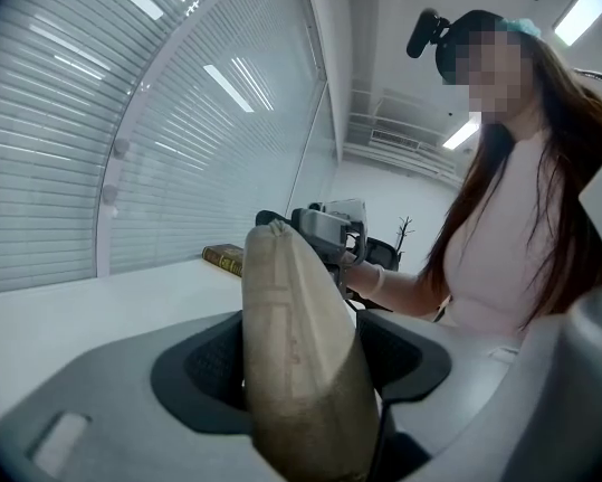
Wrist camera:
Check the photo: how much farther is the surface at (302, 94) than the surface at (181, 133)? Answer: The difference in camera distance, the surface at (302, 94) minus the surface at (181, 133), is 0.53 m.
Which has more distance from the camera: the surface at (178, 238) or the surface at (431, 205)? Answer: Comparing how far the surface at (431, 205) and the surface at (178, 238) are from the camera, the farther is the surface at (431, 205).
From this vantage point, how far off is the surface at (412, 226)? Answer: The estimated depth of the surface at (412, 226) from the camera is 3.34 m.
